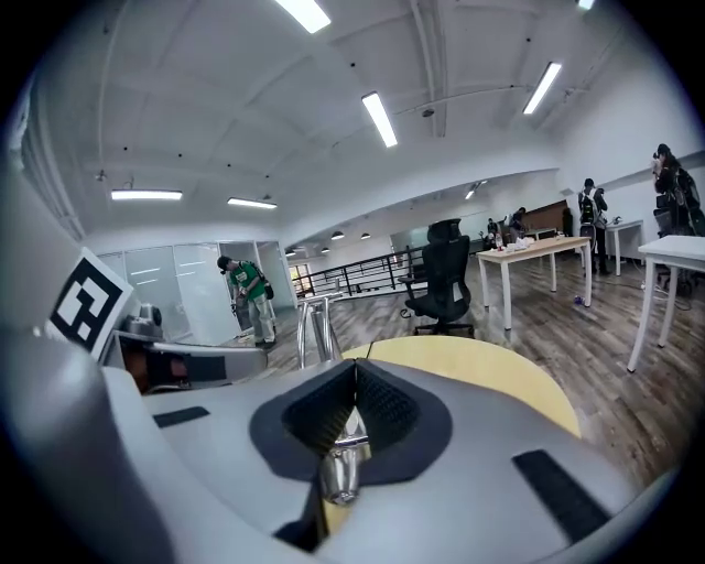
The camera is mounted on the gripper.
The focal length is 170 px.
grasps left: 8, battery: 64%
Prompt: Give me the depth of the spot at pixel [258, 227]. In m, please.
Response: approximately 4.58 metres

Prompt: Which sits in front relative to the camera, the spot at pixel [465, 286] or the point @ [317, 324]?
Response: the point @ [317, 324]

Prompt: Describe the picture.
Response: A gripper's fisheye view shows its jaws around a shiny metal object over a round yellow surface, in a bright room with tables, a black office chair and several people.

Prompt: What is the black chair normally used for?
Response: It is used for sitting on, usually at a desk.

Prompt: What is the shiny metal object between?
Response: The shiny metal object is between the gripper's black jaws.

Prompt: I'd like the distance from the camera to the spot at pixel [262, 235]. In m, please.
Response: approximately 4.69 metres

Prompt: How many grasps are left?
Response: 8 grasps

